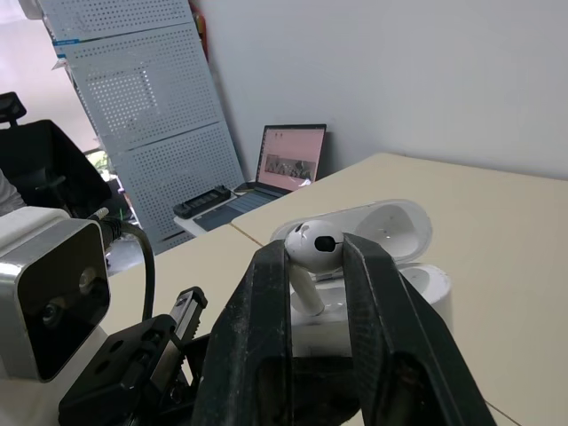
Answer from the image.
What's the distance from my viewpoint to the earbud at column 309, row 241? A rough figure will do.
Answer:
In this image, the depth of the earbud at column 309, row 241 is roughly 95 mm.
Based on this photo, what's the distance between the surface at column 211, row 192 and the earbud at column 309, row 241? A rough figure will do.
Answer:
The straight-line distance between the surface at column 211, row 192 and the earbud at column 309, row 241 is 1168 mm.
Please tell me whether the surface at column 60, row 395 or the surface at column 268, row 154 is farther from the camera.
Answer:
From the camera's viewpoint, the farther of the surface at column 60, row 395 and the surface at column 268, row 154 is the surface at column 268, row 154.
